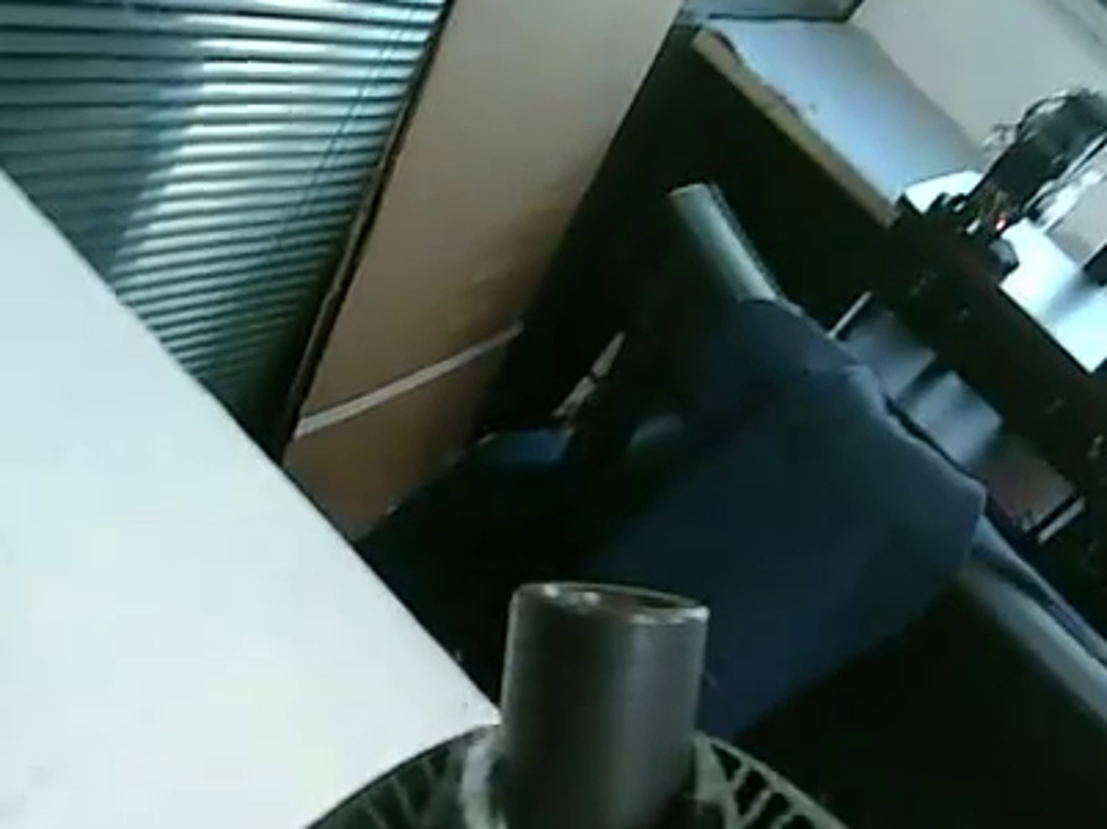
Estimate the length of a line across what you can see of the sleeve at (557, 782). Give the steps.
Real size ~ 2.3 cm
Edge pixels: (465, 775), (692, 794)
Size in pixels = sqrt((692 - 465)**2 + (794 - 775)**2) = 228 px
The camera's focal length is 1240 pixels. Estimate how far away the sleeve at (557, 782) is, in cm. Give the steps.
Depth = focal length * real size / size in pixels = 1240 * 2.3 / 228 = 12.5 cm
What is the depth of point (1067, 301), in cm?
144.6
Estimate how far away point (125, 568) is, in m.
0.519
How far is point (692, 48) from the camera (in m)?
1.618
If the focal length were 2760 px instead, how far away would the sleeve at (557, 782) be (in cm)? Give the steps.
Depth = focal length * real size / size in pixels = 2760 * 2.3 / 228 = 27.8 cm
